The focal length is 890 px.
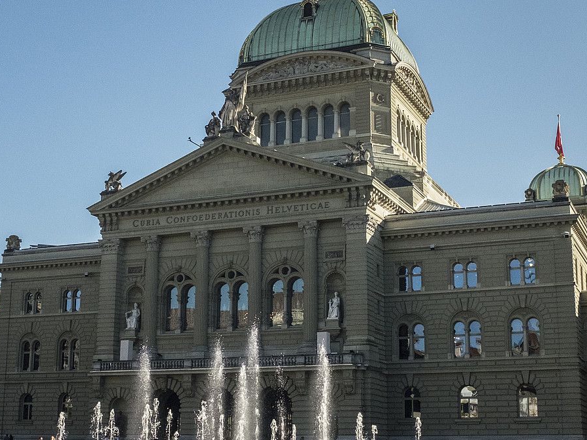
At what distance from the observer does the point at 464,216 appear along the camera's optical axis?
5613 cm

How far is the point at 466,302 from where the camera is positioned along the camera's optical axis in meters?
54.9

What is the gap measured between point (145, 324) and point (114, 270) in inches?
177

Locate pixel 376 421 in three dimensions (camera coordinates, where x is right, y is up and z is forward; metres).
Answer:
(4.98, -12.03, 52.92)

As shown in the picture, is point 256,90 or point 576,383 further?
point 256,90

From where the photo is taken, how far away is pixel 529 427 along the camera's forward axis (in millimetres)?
52102

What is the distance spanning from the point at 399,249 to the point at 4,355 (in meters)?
31.3

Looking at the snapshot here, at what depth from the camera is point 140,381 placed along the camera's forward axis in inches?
2226

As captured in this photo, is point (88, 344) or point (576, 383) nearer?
point (576, 383)

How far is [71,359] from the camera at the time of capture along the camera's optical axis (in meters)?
64.5

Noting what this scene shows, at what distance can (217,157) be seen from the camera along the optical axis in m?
58.5

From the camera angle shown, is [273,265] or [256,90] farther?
[256,90]

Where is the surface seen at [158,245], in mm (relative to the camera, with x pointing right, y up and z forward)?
(-9052, -1713, 59482)

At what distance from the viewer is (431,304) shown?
183 ft

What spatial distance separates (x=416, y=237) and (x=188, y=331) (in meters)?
16.0

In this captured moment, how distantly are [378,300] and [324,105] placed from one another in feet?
64.0

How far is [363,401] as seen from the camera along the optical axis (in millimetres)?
51576

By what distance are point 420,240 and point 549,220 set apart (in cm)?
804

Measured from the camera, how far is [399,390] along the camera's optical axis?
5557cm

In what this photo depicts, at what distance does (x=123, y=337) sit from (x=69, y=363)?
8387 millimetres

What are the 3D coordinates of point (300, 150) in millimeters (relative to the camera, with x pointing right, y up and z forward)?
(550, 5321, 68289)
